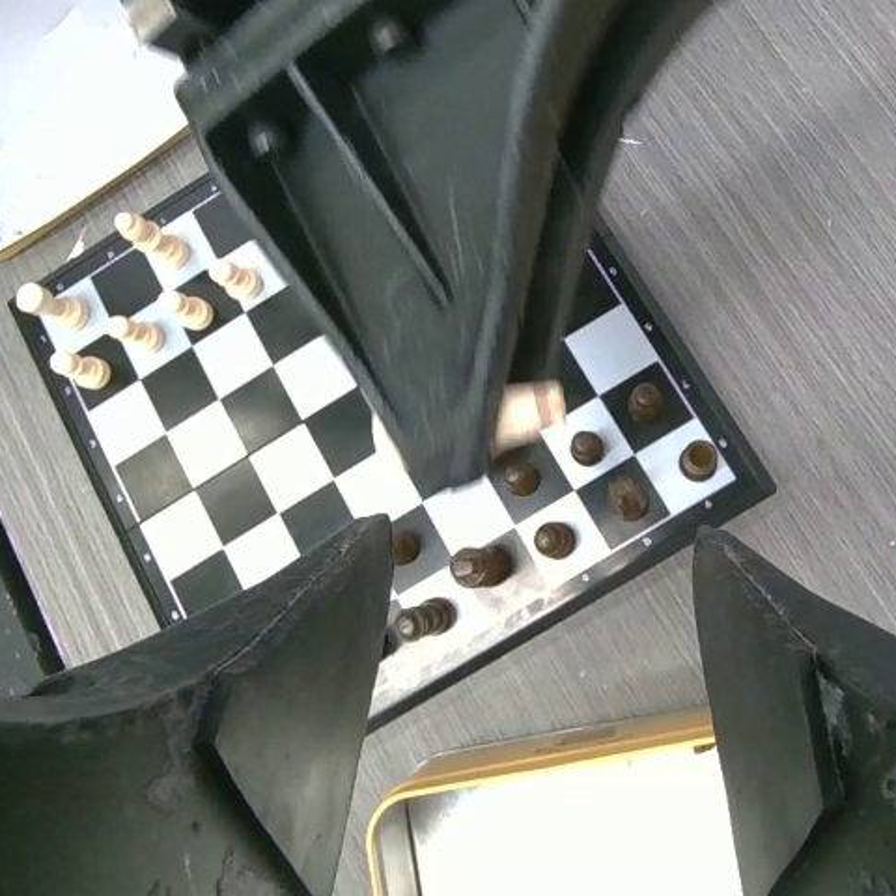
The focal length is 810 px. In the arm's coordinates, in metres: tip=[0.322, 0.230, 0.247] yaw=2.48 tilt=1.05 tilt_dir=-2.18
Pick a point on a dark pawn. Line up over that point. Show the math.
Dark pawn: pixel (480, 564)
Spot straight below the gripper: (594, 569)
Gap right in the picture: about -0.048 m
Gap up in the picture: about 0.001 m
Picture right, in the arm's axes = (cos(yaw), sin(yaw)) = (cos(2.48), sin(2.48)) = (-0.789, 0.614)
Picture up, in the arm's axes = (-sin(yaw), cos(yaw)) = (-0.614, -0.789)
Move = gap right * picture right + gap up * picture up = -0.048 * (-0.789, 0.614) + 0.001 * (-0.614, -0.789) = (0.037, -0.030) m
Goal = tip + move = (0.322, 0.230) + (0.037, -0.030) = (0.359, 0.200) m
Length of the move = sqrt(0.037^2 + (-0.030)^2) = 0.048 m
Lined up already (within 0.02 m)? 0.048 >= 0.02, so no
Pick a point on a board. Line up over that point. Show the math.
Board: pixel (238, 465)
Spot straight below the gripper: (594, 569)
Gap right in the picture: about -0.171 m
Gap up in the picture: about 0.048 m
Picture right, in the arm's axes = (cos(yaw), sin(yaw)) = (cos(2.48), sin(2.48)) = (-0.789, 0.614)
Picture up, in the arm's axes = (-sin(yaw), cos(yaw)) = (-0.614, -0.789)
Move = gap right * picture right + gap up * picture up = -0.171 * (-0.789, 0.614) + 0.048 * (-0.614, -0.789) = (0.105, -0.143) m
Goal = tip + move = (0.322, 0.230) + (0.105, -0.143) = (0.427, 0.087) m
Length of the move = sqrt(0.105^2 + (-0.143)^2) = 0.177 m
Lined up already (within 0.02 m)? 0.177 >= 0.02, so no
